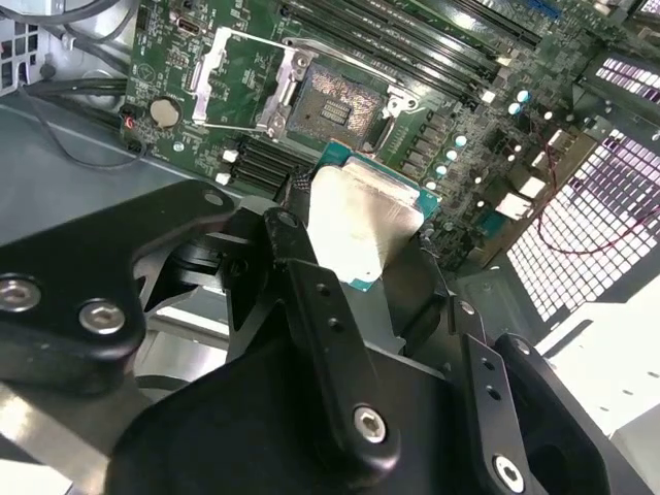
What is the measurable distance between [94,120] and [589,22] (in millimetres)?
349

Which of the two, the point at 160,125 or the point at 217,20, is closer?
the point at 217,20

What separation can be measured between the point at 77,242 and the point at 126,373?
0.025m

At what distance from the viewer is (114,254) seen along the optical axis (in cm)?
7.2

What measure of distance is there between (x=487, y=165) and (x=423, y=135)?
2.28 inches

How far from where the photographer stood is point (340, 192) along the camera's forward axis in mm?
140

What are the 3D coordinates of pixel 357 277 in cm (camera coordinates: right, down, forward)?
(1.2, 1.3, 16.3)

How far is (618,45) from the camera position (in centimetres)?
24.0

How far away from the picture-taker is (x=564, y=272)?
0.260m

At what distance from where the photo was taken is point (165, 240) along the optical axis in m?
0.084

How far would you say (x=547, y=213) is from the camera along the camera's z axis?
0.293 m

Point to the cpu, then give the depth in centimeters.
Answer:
(361,211), 14.4 centimeters

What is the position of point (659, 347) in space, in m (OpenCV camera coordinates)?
(0.368, 0.113, 0.449)

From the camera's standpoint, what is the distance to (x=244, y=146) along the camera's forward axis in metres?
0.305

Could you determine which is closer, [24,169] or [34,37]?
[24,169]

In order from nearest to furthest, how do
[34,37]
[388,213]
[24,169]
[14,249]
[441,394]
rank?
1. [14,249]
2. [441,394]
3. [388,213]
4. [24,169]
5. [34,37]

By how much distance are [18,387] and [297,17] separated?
0.265m

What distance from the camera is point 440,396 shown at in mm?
85
